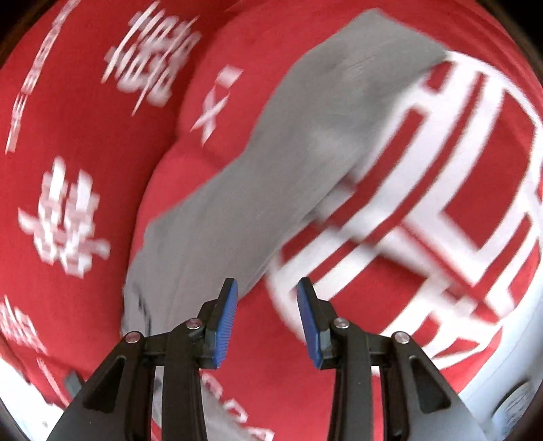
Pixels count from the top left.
- How far from the camera would you say pixel (x=323, y=256) is? No need to be exact.
- 0.15 m
- What's the as-the-crow-flies distance from pixel (x=179, y=277) to pixel (x=172, y=70)? No need to be exact.
- 0.34 m
- Can you tell if pixel (x=148, y=139) is closer to the camera than pixel (x=179, y=277)?
- no
- Pixel (x=394, y=276) is how far from the camera? No need to be exact.
- 0.12 m
